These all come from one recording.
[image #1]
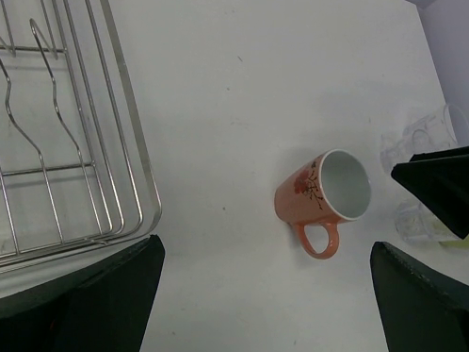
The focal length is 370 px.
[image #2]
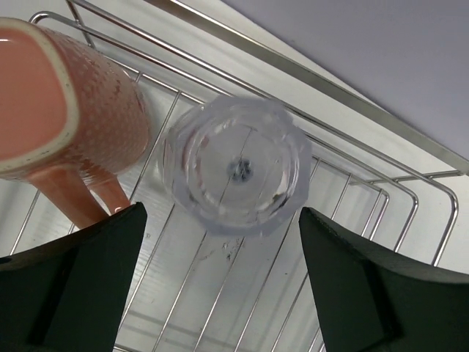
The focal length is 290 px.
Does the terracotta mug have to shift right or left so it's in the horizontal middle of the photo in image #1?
Left
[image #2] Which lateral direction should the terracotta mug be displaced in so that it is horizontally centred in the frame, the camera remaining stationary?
Right
